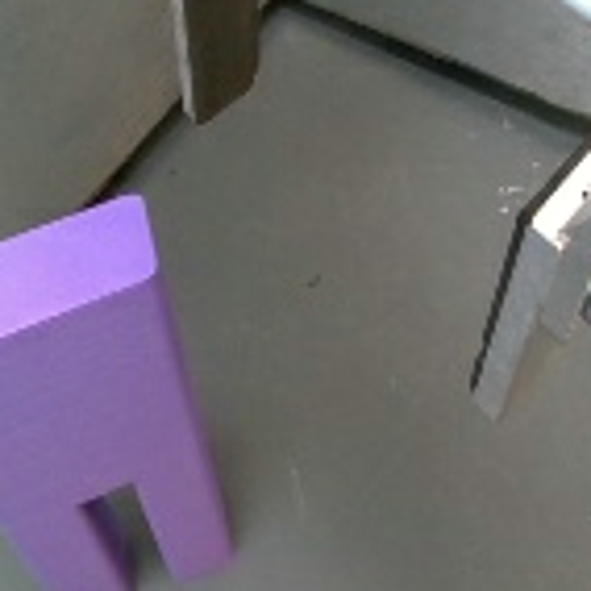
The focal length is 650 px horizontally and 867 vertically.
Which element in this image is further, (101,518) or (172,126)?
(172,126)

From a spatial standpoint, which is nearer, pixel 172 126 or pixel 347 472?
pixel 347 472

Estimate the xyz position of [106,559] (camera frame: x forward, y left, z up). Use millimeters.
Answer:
(180, 53, -56)

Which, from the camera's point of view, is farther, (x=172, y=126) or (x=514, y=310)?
(x=172, y=126)

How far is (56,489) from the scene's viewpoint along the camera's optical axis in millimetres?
156

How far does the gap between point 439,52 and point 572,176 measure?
217 mm

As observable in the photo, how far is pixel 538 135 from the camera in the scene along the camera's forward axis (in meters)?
0.293

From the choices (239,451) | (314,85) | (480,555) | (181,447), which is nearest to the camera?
(181,447)

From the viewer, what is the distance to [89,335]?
13.2cm

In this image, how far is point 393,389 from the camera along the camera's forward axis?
0.231 meters

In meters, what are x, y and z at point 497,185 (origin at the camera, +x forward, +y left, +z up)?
(0.279, -0.086, 0.035)

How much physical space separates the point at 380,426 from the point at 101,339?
117 mm

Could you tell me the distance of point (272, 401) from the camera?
0.233 meters

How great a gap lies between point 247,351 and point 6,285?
121mm

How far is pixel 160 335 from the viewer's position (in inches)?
5.46

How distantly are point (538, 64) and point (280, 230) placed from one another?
12.9 centimetres

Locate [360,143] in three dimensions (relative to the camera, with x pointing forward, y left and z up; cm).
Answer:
(30.0, -2.9, 5.1)

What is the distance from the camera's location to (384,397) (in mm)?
230

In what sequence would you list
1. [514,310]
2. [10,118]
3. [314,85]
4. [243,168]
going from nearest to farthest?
[514,310] < [10,118] < [243,168] < [314,85]

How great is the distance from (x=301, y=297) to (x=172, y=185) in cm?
7.9

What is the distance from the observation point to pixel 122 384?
0.143 meters

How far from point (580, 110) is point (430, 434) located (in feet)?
0.458

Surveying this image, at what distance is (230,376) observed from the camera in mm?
240
